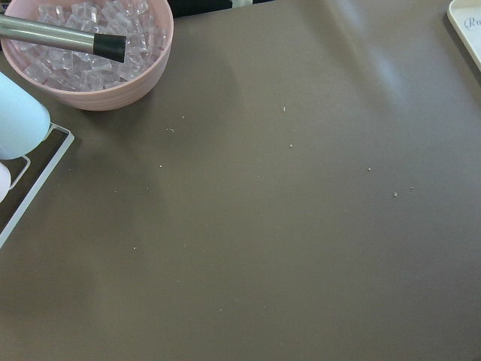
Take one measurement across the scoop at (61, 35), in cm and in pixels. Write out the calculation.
Real size ≈ 2.3 cm
Opposite edges: (60, 47), (63, 27)
Size in the image = sqrt((63 - 60)^2 + (47 - 27)^2) = 20 px
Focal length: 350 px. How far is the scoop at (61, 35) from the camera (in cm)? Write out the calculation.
Distance from the camera = focal length * real size / size in the image = 350 * 2.3 / 20 = 40.2 cm
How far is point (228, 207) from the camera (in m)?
0.45
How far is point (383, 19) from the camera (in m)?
0.59
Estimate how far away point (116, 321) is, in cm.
39.6
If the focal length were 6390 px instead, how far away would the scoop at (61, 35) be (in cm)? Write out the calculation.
Distance from the camera = focal length * real size / size in the image = 6390 * 2.3 / 20 = 734.8 cm
